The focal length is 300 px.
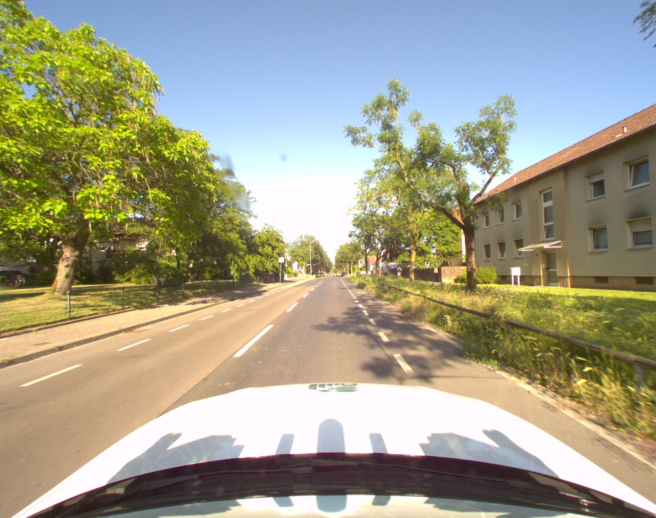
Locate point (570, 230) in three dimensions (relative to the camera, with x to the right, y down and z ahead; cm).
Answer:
(1390, -160, 1747)

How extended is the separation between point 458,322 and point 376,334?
1.91 m

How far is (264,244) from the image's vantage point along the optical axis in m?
37.1

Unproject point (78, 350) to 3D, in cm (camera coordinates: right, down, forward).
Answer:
(-510, 186, 614)

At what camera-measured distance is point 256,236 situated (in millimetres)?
35877

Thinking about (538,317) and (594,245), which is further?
(594,245)

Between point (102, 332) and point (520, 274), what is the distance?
71.2 ft

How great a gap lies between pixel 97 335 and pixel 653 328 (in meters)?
10.9

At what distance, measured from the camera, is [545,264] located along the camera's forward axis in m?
19.4

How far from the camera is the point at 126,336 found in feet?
24.9

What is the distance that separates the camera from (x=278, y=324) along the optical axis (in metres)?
8.28

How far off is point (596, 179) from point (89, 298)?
25391 millimetres

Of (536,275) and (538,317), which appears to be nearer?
(538,317)

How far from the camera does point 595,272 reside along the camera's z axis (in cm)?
1610

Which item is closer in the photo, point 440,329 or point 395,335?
point 395,335

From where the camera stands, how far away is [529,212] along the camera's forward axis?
20959 millimetres

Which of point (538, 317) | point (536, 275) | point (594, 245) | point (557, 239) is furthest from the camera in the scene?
point (536, 275)

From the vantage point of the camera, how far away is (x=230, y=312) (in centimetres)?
1150

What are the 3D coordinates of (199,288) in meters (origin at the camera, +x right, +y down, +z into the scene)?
(-9.67, 2.19, 22.77)

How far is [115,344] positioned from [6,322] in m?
4.58

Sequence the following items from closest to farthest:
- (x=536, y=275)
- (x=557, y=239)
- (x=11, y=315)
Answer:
(x=11, y=315)
(x=557, y=239)
(x=536, y=275)

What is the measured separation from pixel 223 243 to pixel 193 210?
7.01 meters

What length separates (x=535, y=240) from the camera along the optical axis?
65.6 ft
